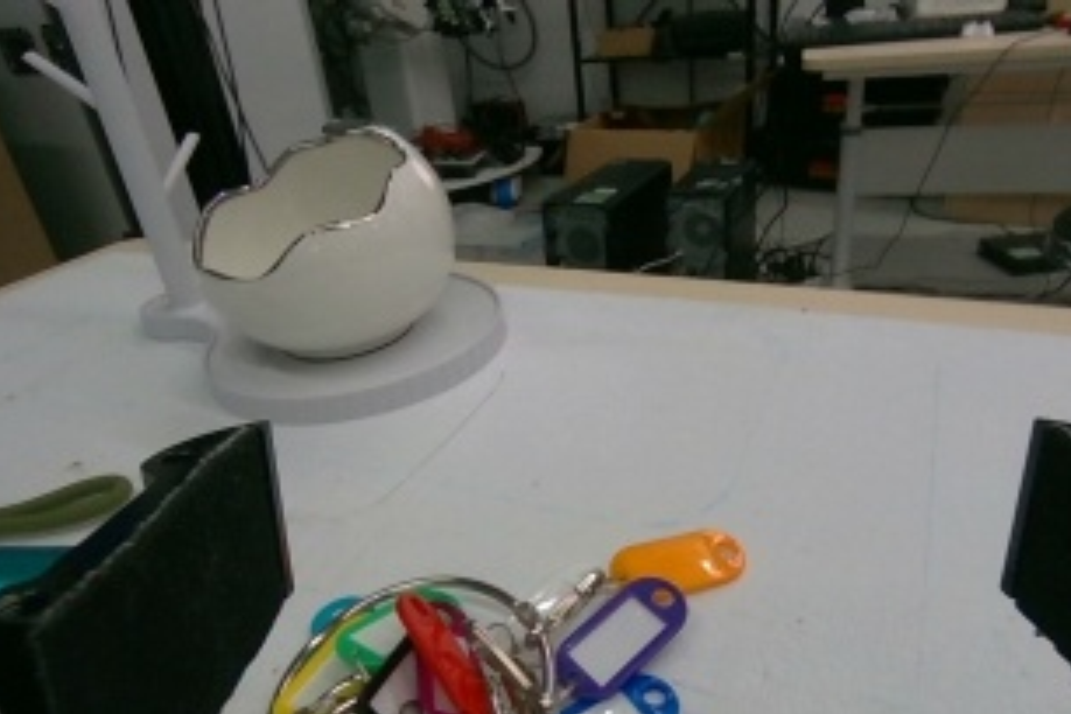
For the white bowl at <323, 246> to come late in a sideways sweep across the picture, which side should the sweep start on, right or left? right
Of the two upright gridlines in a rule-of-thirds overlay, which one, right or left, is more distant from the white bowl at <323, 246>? right
